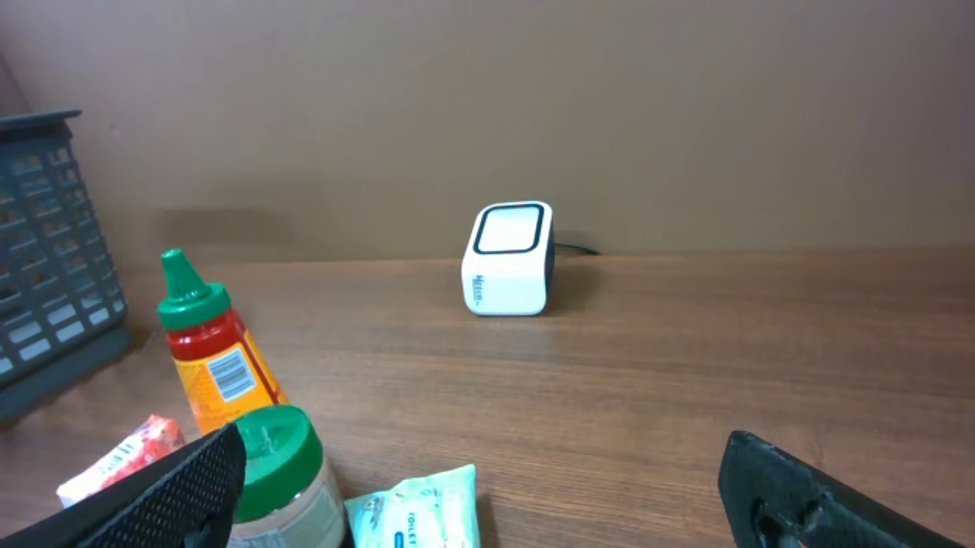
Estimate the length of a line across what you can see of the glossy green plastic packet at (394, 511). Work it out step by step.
Physical span: about 7.2 cm
Opposite edges: (350, 514), (474, 506)
Span in the image = sqrt((474 - 350)^2 + (514 - 506)^2) = 124 px
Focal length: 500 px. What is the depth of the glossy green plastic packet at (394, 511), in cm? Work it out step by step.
Depth = focal length * physical span / span in the image = 500 * 7.2 / 124 = 29.0 cm
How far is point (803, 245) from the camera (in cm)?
55.6
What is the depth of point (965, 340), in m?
0.38
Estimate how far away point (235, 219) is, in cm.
80.2
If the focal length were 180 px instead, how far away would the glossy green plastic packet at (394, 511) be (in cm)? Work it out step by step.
Depth = focal length * physical span / span in the image = 180 * 7.2 / 124 = 10.5 cm
